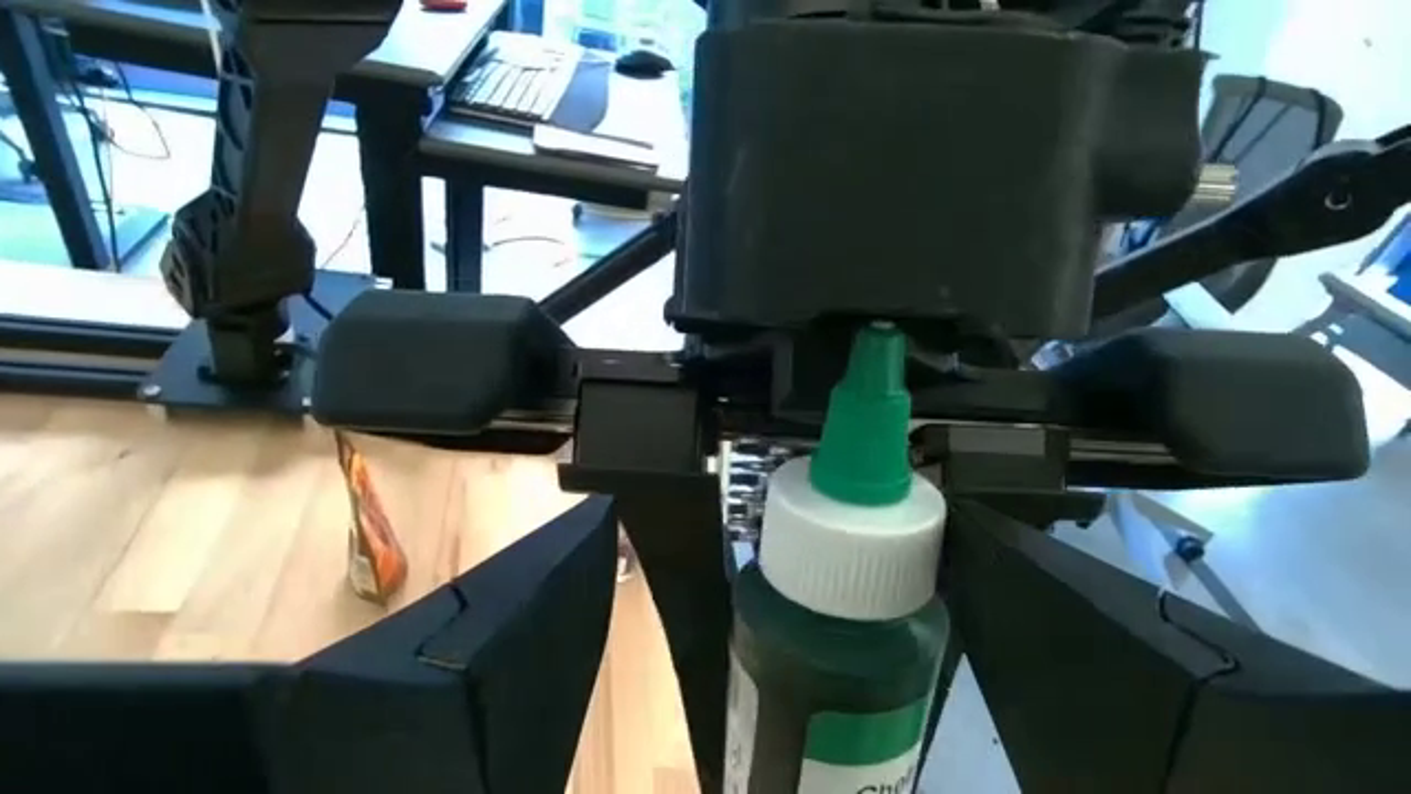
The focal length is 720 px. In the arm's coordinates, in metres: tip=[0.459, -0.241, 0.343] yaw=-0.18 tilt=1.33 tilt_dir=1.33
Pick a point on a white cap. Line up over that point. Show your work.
White cap: at (852, 543)
Spot straight below the gripper: (778, 528)
Offset right in the picture ≈ 0.009 m
Offset up in the picture ≈ -0.009 m
Picture right, in the arm's axes = (cos(yaw), sin(yaw)) = (cos(-0.18), sin(-0.18)) = (0.984, -0.179)
Picture up, in the arm's axes = (-sin(yaw), cos(yaw)) = (0.179, 0.984)
Move = offset right × picture right + offset up × picture up = 0.009 × (0.984, -0.179) + (-0.009) × (0.179, 0.984) = (0.007, -0.010) m
New position = tip + move = (0.459, -0.241) + (0.007, -0.010) = (0.466, -0.251) m
Distance to move = √(0.007² + (-0.010)²) = 0.012 m
Lined up before moving (within 0.02 m)? 0.012 < 0.02, so yes
